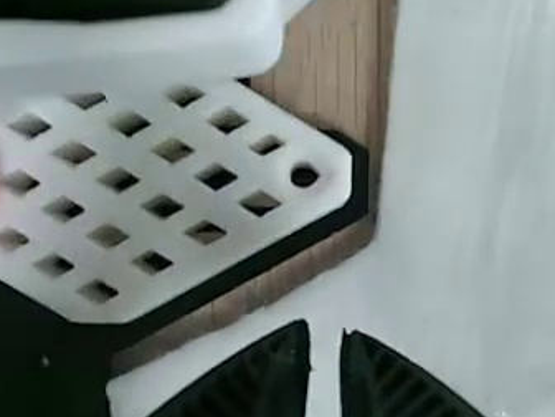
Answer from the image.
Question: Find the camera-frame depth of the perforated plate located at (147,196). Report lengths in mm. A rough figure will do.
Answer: ~142 mm

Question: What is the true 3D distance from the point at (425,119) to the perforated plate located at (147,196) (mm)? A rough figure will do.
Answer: ~58 mm

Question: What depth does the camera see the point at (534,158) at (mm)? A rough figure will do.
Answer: ~152 mm

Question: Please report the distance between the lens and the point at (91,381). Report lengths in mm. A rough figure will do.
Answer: ~151 mm

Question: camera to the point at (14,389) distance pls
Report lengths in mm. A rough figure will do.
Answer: ~151 mm

